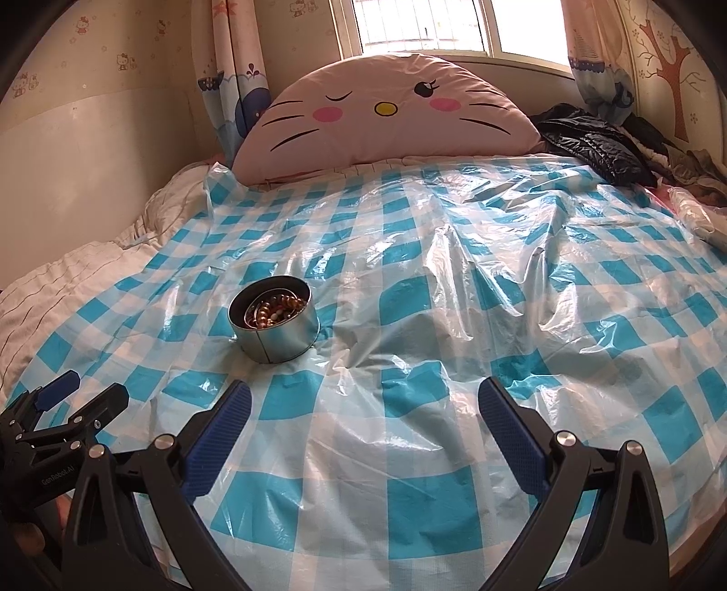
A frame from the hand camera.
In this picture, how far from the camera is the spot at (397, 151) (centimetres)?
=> 81.0
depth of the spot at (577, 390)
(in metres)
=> 0.171
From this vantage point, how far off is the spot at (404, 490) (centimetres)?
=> 14.5
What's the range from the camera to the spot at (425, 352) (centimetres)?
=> 25.2
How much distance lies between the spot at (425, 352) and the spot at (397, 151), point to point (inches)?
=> 30.7
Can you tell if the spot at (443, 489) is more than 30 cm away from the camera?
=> No
